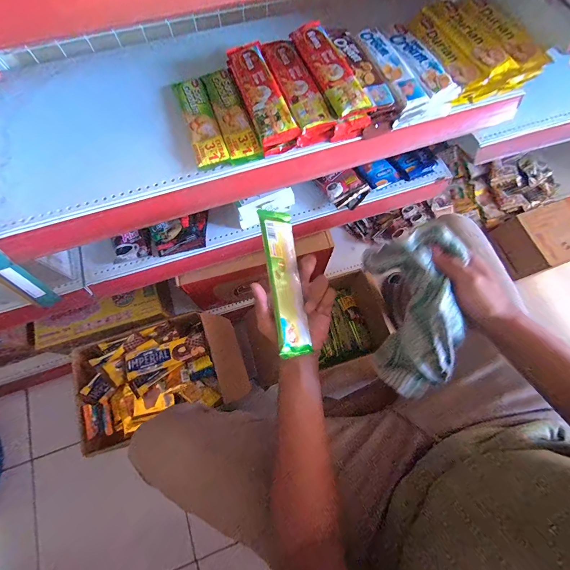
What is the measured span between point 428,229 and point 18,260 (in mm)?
561

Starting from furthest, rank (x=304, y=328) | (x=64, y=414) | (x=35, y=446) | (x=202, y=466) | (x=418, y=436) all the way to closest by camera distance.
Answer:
(x=64, y=414)
(x=35, y=446)
(x=202, y=466)
(x=418, y=436)
(x=304, y=328)

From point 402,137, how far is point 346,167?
10.0cm

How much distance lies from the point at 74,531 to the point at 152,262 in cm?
94.9

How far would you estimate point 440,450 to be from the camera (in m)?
0.379

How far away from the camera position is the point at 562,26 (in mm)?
429

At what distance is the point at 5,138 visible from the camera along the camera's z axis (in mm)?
438

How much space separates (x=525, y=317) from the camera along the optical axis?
30.4 centimetres

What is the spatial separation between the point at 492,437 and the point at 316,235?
0.514 metres

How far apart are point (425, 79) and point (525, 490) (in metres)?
0.584

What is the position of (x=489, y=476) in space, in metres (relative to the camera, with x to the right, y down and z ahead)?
(0.258, 0.242, 0.349)

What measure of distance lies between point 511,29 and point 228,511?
887mm

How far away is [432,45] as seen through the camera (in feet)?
1.529

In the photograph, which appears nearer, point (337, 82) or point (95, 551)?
point (337, 82)

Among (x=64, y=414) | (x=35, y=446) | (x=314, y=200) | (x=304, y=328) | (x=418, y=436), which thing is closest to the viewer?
(x=304, y=328)

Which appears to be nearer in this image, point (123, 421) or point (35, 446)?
point (123, 421)

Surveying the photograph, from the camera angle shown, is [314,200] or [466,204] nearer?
[314,200]

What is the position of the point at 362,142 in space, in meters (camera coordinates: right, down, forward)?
(0.130, -0.240, 0.466)

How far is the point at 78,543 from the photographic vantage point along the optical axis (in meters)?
0.886

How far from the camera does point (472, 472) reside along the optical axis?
0.357 m

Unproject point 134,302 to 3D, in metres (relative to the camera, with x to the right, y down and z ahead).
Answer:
(-0.417, 0.049, 0.767)

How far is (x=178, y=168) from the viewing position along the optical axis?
1.387 feet

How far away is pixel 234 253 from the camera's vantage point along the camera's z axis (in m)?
0.689
